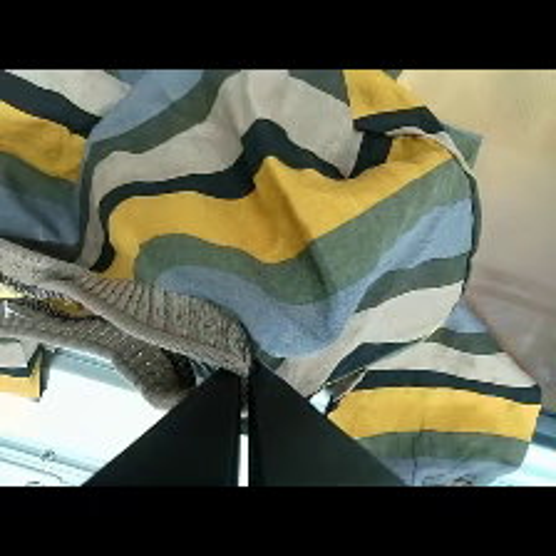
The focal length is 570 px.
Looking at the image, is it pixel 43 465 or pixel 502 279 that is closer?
pixel 502 279

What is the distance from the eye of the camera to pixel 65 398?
42.1cm

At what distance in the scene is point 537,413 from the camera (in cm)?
35.0

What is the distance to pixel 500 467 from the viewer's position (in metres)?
0.36

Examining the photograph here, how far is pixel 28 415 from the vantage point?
43.3cm

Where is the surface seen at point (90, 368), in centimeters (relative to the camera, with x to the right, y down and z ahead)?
(-10.7, 4.4, 40.7)

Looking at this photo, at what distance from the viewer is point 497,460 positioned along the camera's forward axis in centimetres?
36.6

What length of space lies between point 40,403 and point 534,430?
13.47 inches

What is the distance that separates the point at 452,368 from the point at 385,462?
7.7 centimetres

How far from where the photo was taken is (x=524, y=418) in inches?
13.95

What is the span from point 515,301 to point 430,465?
0.12 meters

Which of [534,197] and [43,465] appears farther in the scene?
[43,465]

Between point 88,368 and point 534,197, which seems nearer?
point 534,197

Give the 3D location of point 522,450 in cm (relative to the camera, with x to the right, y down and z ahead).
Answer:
(17.8, 9.0, 36.2)

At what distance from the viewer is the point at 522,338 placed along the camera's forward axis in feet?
1.09

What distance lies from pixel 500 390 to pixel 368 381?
3.11 inches

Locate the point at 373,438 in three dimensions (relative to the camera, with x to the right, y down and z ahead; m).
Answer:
(0.088, 0.086, 0.377)

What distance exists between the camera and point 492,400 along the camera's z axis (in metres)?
0.35

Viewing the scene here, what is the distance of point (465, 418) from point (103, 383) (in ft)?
0.81

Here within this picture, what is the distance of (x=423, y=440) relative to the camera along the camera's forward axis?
370 mm

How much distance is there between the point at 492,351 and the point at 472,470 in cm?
8.4
